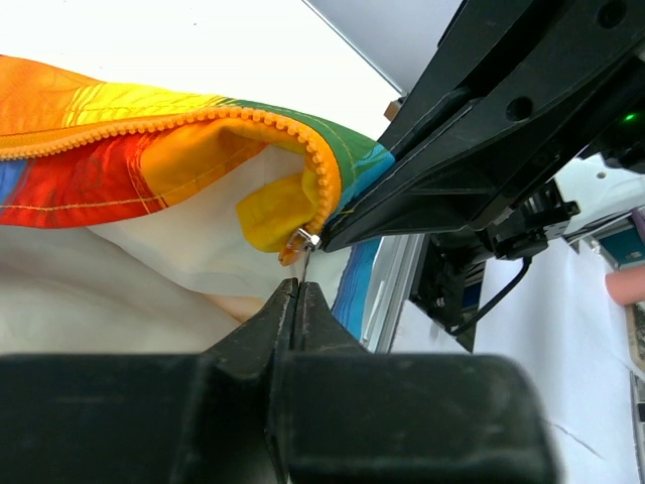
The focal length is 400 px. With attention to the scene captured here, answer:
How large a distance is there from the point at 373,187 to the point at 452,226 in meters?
0.058

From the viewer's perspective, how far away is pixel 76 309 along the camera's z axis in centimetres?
25.7

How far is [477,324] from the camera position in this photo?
493 mm

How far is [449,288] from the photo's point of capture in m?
0.467

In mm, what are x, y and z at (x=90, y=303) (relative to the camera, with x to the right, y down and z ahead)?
(-150, 38, 262)

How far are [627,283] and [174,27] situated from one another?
0.851 meters

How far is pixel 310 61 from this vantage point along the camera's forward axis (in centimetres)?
49.8

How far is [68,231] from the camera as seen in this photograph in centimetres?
27.0

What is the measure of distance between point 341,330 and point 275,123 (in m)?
0.064

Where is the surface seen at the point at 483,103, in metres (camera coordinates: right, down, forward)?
(0.055, -0.046, 0.128)

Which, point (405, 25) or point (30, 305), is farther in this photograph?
point (405, 25)

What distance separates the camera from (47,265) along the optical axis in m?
0.257

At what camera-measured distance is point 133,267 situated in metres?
0.287

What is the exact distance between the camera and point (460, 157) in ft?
0.441

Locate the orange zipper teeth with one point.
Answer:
[202,115]

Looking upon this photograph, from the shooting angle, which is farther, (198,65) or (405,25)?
(405,25)

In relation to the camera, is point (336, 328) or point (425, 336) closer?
point (336, 328)

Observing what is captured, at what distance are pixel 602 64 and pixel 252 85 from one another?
14.48 inches
